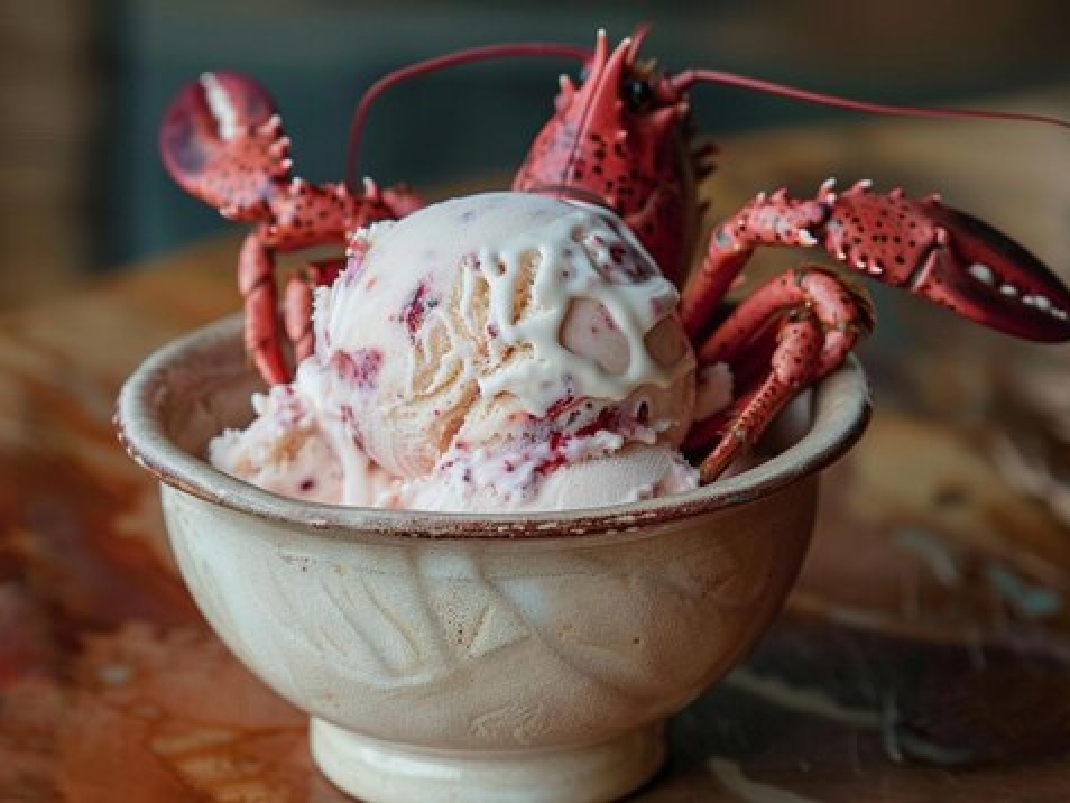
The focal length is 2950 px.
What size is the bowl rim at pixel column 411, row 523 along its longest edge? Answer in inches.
around 4.6 in

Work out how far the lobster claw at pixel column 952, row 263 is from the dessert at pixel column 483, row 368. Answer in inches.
around 3.3 in

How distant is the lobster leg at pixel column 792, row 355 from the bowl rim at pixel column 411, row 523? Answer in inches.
around 3.4 in

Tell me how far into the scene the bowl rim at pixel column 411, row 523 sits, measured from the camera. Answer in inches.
around 18.2 in

